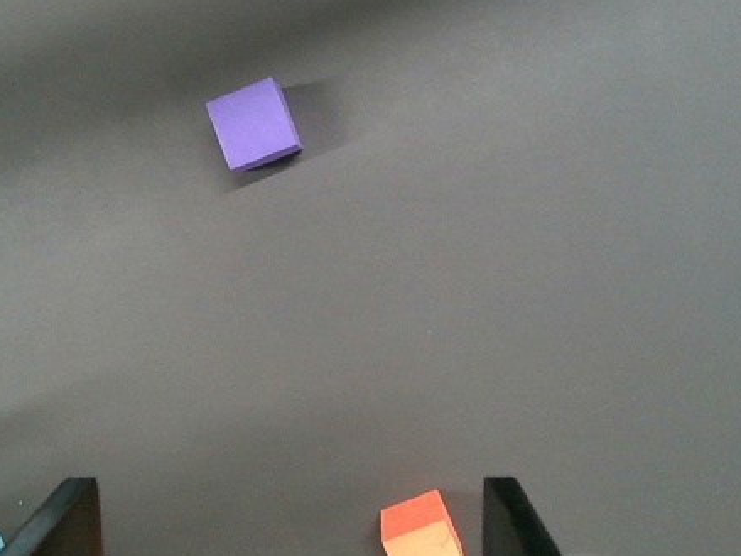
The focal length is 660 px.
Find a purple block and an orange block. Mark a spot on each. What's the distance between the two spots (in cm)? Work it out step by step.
Purple block: pixel (252, 124), depth ≈ 55.3 cm
Orange block: pixel (426, 545), depth ≈ 58.6 cm
Offset across the image ≈ 40.1 cm
Depth offset = 58.6 - 55.3 = 3.3 cm
Total distance = √(offset across the image² + depth offset²) = √(40.1² + 3.3²) = 40.2 cm
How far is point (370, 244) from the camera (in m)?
0.616
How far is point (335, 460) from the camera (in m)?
0.644
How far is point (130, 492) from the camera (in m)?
0.664
